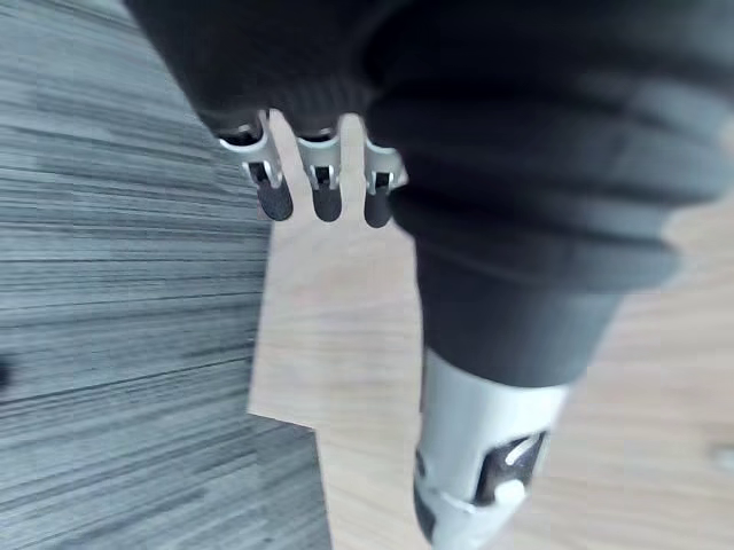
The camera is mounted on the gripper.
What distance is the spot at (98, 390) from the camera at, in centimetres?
Looks like 47.0 centimetres.

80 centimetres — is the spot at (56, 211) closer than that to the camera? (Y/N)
Y

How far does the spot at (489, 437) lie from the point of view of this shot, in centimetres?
Depth: 6.3 centimetres.

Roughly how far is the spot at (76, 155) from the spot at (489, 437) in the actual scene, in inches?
Approximately 26.2 inches.

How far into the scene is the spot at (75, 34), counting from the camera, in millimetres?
Roughly 523 millimetres.

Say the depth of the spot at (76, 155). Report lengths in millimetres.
Roughly 501 millimetres from the viewpoint.

